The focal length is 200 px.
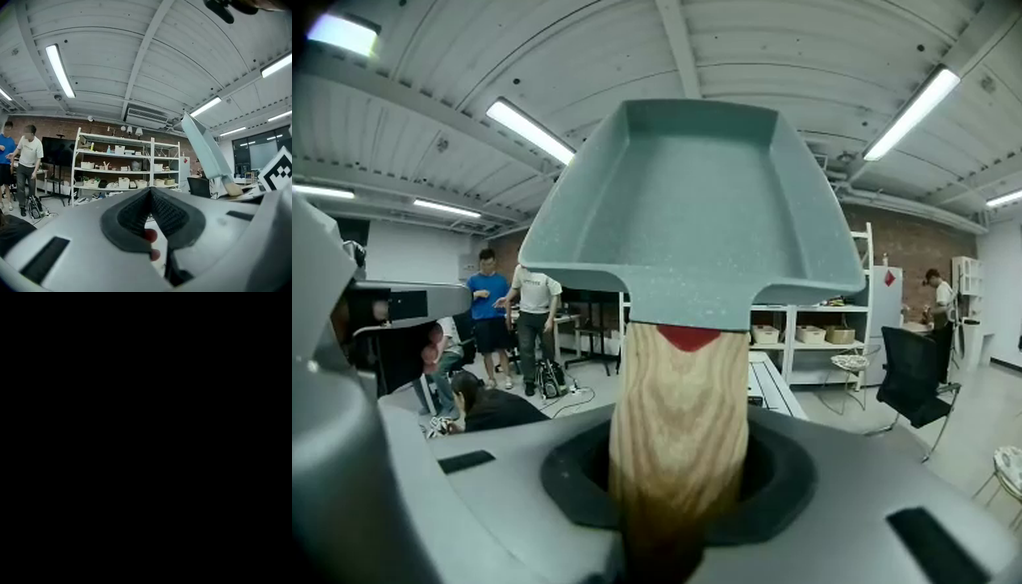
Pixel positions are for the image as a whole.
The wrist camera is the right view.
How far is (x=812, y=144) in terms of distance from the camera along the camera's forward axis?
5.121 ft

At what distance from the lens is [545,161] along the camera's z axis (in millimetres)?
2316

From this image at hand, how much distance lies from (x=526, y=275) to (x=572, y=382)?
1457mm

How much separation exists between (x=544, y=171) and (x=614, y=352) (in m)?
2.899

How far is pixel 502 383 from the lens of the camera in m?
2.136

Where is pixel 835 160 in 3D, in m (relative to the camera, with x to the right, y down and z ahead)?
(2.209, -1.729, 1.680)

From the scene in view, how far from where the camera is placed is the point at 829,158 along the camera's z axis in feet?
5.529

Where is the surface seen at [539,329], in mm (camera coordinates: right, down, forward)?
(-1402, 425, 2168)

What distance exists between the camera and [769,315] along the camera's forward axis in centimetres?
243.1

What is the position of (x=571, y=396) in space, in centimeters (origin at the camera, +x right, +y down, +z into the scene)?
(-101.9, 119.8, 207.2)

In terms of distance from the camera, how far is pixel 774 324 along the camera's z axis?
2.374 meters

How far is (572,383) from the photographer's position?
2378 mm

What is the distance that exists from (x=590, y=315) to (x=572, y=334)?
817mm

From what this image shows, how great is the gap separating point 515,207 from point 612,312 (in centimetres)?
312.0

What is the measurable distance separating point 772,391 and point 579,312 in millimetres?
3391

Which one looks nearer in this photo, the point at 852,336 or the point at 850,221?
the point at 852,336

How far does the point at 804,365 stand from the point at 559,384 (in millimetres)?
3103

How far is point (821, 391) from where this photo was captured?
5.718ft

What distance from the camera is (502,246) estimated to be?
170.98 inches
